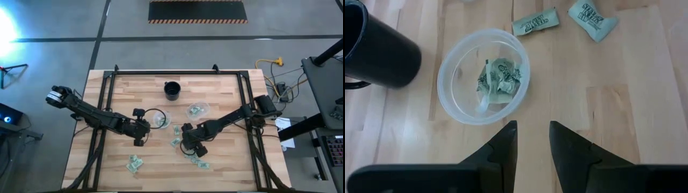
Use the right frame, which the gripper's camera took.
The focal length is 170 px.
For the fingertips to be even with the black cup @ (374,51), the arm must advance 12.4 cm.
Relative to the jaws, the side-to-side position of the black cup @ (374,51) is 19.0 cm to the left.
